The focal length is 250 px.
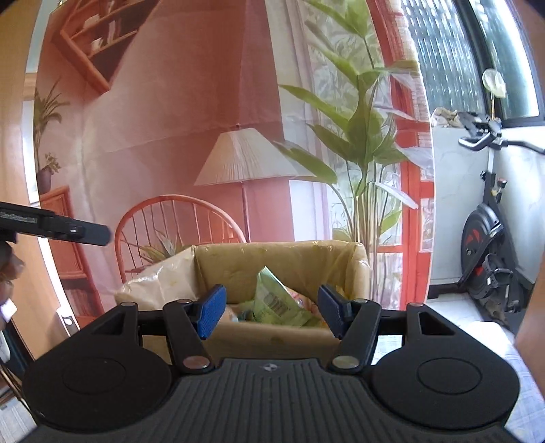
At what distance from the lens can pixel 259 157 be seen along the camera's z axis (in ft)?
1.874

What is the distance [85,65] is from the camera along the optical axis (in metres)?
0.511

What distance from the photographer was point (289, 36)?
49.2cm

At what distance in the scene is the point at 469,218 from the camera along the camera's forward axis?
1147mm

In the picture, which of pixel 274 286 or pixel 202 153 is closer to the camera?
pixel 274 286

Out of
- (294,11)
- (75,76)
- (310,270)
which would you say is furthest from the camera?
(75,76)

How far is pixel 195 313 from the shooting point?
0.303 ft

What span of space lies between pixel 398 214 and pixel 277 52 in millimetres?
497

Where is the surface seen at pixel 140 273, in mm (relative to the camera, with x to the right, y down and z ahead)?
(-188, 69, 336)

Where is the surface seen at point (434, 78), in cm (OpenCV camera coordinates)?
(115.8, -104.0, 129.6)

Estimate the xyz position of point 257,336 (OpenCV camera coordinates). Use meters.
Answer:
(-0.010, 0.093, 0.202)

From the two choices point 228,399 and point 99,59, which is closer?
point 228,399

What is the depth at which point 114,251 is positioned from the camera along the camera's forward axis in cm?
65.2

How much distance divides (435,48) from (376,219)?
170.2cm

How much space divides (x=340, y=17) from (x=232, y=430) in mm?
738

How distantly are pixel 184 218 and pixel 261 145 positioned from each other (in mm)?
260

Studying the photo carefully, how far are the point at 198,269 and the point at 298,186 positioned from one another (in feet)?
0.965

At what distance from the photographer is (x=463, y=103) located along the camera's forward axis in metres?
1.273

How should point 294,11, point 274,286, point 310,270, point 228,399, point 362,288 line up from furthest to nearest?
point 294,11 > point 310,270 > point 274,286 > point 362,288 > point 228,399

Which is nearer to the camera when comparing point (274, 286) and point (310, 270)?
point (274, 286)

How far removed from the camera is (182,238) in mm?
629

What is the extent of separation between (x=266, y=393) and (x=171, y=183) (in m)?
0.614

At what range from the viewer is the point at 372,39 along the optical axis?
1.575 ft
